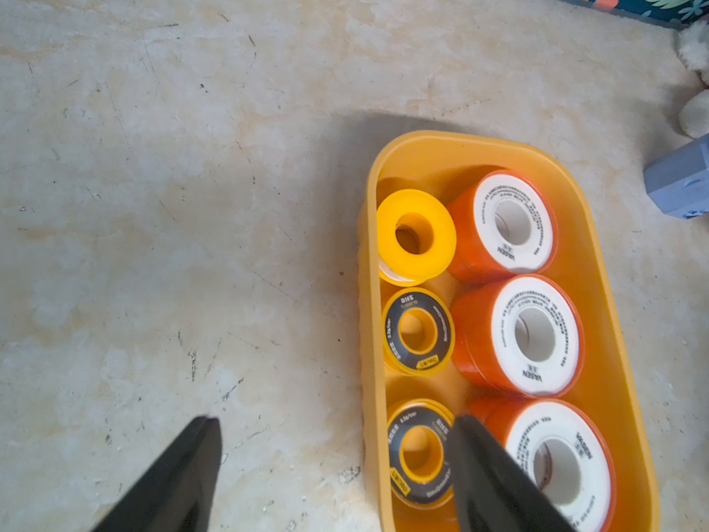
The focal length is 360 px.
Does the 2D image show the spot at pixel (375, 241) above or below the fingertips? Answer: Above
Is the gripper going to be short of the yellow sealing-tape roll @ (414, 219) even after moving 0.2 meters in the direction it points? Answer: No
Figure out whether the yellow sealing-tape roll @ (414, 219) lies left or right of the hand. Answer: right
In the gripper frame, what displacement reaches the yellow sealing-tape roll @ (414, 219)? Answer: 0.049 meters right, then 0.022 meters down, then 0.164 meters forward
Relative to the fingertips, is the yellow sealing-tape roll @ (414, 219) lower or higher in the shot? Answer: Higher
